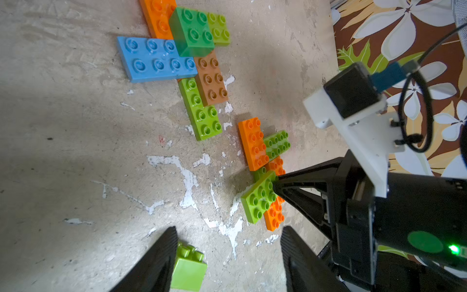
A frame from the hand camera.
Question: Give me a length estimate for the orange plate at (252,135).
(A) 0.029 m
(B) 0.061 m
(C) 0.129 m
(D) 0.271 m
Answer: B

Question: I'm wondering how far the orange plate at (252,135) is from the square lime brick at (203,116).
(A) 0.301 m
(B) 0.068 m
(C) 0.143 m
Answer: B

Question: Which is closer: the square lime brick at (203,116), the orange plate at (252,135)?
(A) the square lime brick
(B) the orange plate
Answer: A

